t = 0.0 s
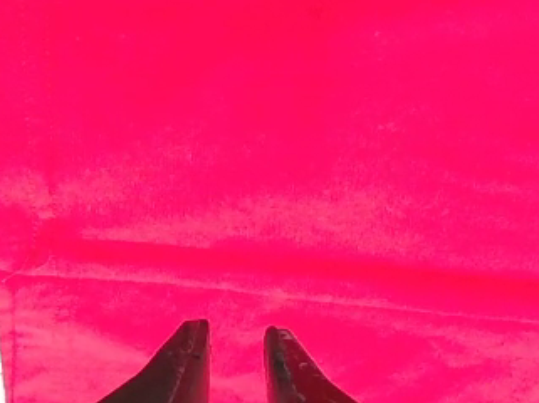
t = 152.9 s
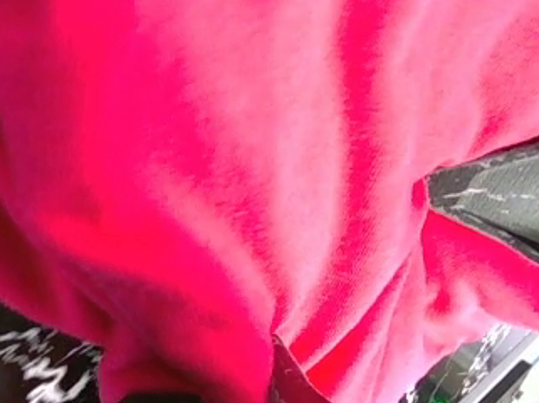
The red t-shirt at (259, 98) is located 6.5 cm from the end effector's fingertips.
